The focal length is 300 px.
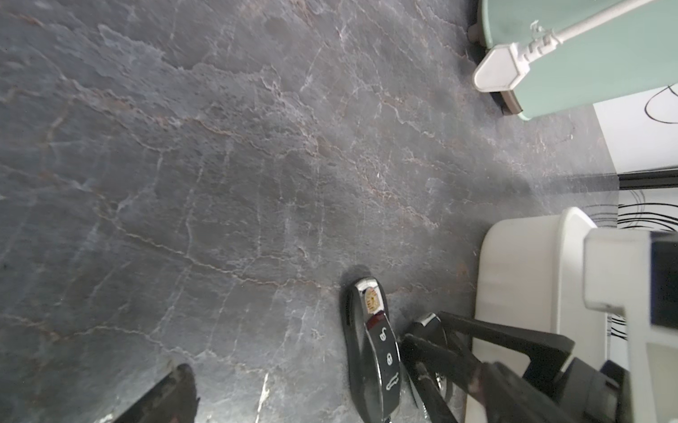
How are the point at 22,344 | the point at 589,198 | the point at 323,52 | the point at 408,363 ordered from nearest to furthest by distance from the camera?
the point at 22,344 → the point at 323,52 → the point at 408,363 → the point at 589,198

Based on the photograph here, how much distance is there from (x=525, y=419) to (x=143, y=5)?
17.3cm

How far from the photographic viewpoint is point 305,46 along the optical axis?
158 millimetres

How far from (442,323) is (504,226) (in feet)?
0.365

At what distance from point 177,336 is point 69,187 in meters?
0.062

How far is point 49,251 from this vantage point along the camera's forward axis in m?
0.095

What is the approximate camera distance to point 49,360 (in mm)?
95

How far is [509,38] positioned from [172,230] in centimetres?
26.8

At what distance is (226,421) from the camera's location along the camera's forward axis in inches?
5.13

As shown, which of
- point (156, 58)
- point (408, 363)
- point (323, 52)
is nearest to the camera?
point (156, 58)

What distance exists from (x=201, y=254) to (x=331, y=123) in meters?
0.093

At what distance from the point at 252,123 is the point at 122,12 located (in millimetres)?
57

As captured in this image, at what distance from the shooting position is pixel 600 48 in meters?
0.215

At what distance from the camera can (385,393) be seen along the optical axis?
0.165 m

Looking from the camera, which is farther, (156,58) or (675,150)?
(675,150)

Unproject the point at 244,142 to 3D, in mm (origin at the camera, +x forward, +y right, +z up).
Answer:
(136, -43, 29)

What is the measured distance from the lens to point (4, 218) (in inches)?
3.50

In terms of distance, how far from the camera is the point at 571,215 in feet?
0.771

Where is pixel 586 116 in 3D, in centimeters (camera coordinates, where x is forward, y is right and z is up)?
(54.7, 45.0, 16.2)

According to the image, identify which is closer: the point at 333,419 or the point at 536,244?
the point at 333,419

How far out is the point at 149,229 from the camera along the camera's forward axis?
0.112 m

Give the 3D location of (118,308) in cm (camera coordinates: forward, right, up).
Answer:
(10.6, -7.8, -3.2)

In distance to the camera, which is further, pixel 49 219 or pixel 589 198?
pixel 589 198
